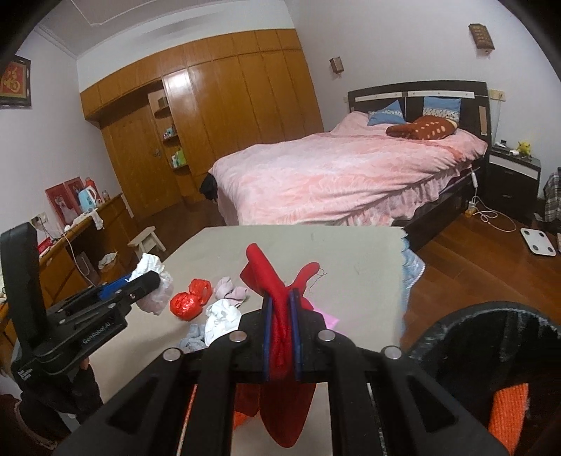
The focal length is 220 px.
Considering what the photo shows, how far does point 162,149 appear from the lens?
294.9cm

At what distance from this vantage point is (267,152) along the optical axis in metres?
1.614

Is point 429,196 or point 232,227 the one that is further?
point 429,196

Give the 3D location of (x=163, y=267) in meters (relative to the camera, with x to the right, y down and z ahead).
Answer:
(-0.117, 0.028, 0.191)

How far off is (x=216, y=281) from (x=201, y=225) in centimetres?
198.3

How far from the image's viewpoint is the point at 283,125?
310.9 centimetres

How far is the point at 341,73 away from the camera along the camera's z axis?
229.9 cm

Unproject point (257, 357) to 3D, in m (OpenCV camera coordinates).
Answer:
(-0.008, 0.042, 0.067)

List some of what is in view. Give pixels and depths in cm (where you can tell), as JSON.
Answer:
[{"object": "red plastic bag", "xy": [189, 301], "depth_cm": 32.9}, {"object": "red cloth", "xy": [266, 277], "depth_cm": 12.2}, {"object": "pale pink sock", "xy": [229, 291], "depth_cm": 33.6}, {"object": "white wad", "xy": [154, 296], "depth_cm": 17.1}, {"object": "black trash bag", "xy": [491, 326]}]

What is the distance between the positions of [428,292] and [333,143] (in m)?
1.155

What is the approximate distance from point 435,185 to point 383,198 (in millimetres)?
441

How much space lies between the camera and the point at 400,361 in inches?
2.27

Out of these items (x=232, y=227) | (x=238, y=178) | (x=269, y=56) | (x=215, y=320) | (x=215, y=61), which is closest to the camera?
(x=215, y=320)

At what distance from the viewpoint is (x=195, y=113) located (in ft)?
8.245

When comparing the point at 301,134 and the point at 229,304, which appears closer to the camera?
the point at 229,304

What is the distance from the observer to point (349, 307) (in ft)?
0.919

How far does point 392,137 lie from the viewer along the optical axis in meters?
1.297

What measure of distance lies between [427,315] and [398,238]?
0.573 m
